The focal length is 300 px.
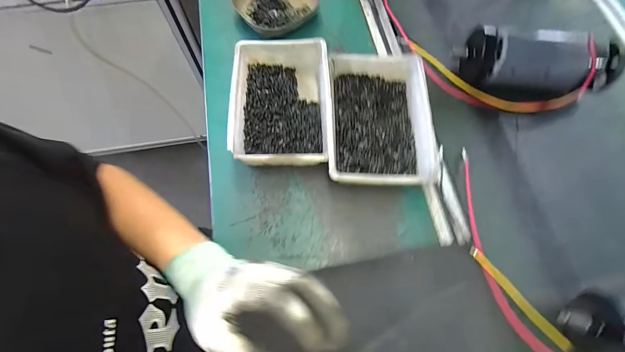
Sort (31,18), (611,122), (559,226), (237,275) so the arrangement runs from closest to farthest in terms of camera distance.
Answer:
(237,275)
(559,226)
(611,122)
(31,18)

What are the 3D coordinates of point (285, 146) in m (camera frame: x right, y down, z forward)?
(-0.040, -0.043, 0.430)

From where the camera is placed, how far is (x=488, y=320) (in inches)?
14.26

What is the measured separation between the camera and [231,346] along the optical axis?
21.6 centimetres

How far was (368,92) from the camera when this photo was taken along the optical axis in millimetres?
463

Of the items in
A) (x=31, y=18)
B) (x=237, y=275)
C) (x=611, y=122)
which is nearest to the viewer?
(x=237, y=275)

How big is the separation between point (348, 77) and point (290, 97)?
97mm

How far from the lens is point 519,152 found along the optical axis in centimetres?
44.6

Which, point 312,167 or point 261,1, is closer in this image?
point 312,167

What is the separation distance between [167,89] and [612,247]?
37.00 inches

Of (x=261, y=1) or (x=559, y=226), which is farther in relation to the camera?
(x=261, y=1)

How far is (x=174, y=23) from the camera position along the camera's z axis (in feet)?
2.21

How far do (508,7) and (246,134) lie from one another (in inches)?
22.53

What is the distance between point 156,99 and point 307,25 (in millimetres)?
524

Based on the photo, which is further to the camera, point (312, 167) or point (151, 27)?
point (151, 27)

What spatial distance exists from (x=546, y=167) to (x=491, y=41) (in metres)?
0.21

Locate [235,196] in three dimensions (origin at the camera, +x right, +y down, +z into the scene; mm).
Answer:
(-109, 29, 419)

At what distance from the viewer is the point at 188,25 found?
2.246ft

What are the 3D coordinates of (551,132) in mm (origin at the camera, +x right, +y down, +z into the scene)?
(369, -66, 454)

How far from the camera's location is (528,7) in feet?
1.91

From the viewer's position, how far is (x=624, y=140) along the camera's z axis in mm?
457

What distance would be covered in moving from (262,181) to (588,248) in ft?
1.48

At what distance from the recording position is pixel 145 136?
1.03 metres
